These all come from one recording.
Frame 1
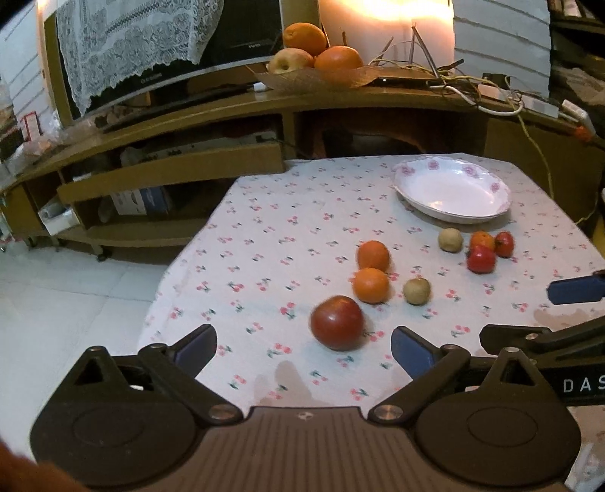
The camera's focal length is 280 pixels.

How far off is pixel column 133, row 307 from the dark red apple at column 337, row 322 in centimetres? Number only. 64.5
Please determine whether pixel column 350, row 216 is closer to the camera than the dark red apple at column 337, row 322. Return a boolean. false
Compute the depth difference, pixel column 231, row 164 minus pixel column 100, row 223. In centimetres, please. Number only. -25.1
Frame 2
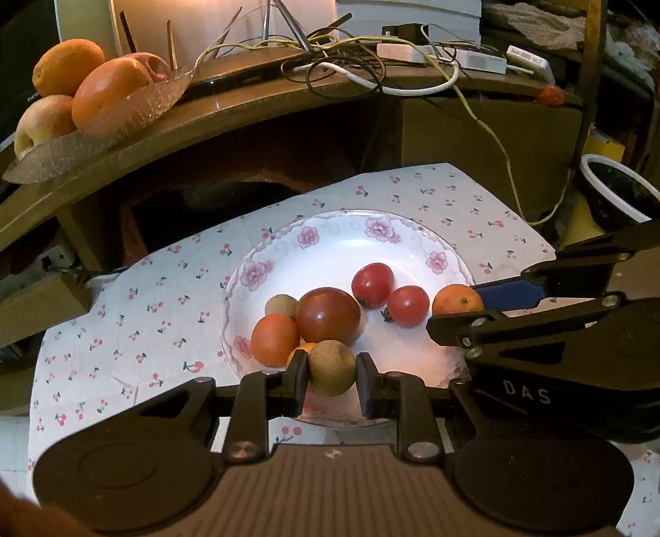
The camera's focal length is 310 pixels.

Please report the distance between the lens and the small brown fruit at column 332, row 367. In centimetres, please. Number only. 14.3
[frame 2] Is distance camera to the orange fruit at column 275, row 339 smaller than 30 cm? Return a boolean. true
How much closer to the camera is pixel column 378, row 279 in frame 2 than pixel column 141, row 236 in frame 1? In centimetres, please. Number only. 43.5
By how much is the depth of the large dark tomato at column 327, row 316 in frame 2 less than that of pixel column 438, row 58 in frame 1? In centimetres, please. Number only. 42.8
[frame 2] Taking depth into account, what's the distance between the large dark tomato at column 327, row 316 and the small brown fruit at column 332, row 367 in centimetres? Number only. 5.3
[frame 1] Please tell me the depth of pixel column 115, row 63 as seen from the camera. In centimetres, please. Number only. 52.7
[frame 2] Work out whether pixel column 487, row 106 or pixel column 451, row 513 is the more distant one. pixel column 487, row 106
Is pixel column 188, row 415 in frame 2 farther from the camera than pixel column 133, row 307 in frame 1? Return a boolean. false
